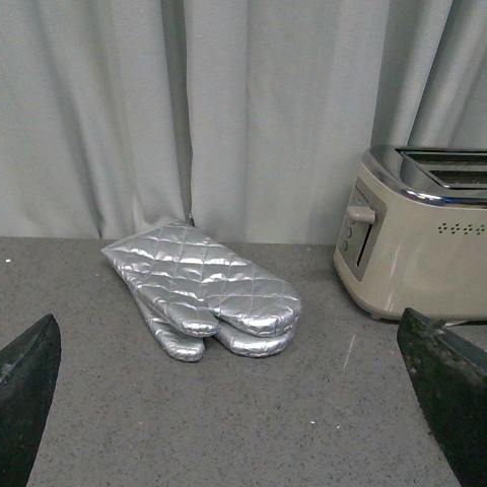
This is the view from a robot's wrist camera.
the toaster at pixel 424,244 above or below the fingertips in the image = above
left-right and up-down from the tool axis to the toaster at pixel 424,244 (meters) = right by 0.254 / down by 0.150
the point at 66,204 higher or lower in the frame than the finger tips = higher
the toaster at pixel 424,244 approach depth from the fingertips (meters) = 0.308
